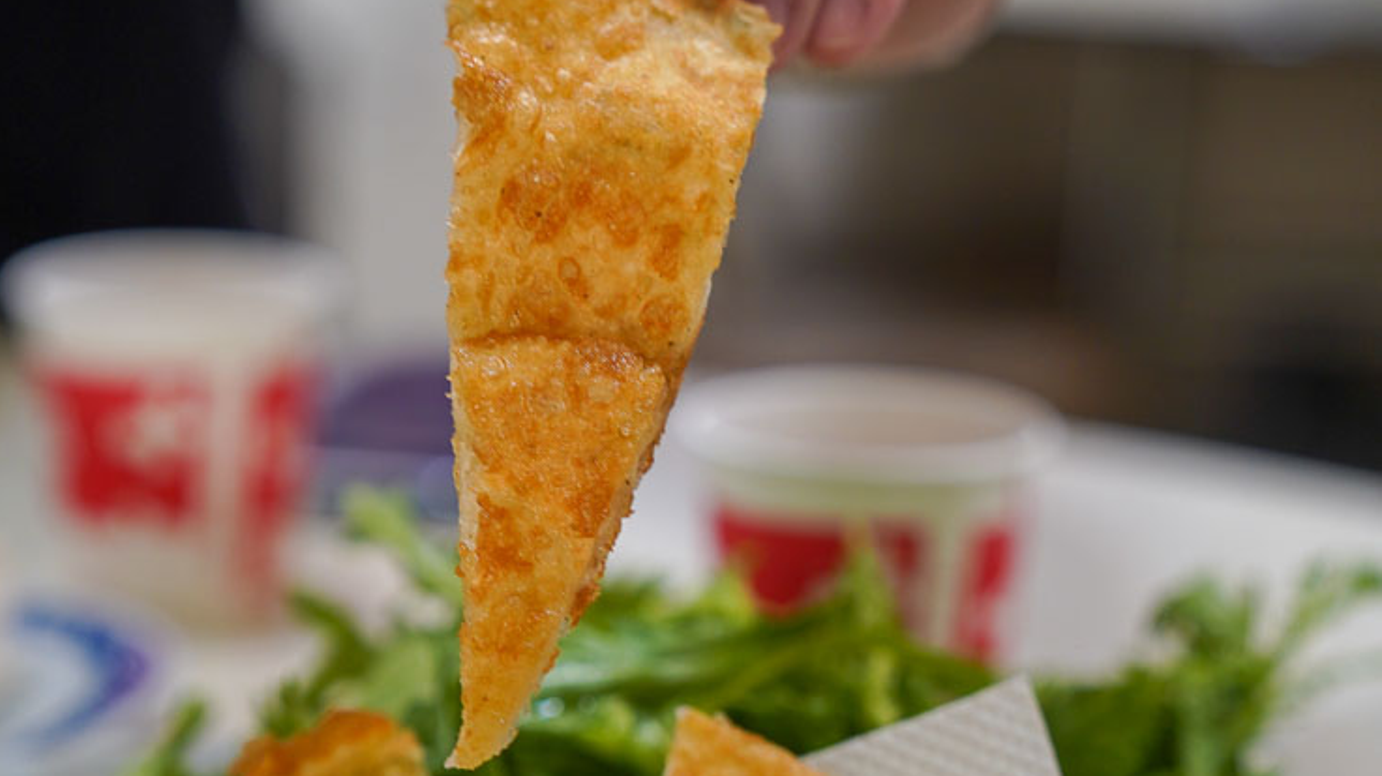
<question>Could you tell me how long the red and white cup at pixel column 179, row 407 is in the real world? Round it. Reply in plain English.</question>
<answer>I make the red and white cup at pixel column 179, row 407 about 9 cm.</answer>
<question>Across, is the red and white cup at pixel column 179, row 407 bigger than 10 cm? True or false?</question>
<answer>false</answer>
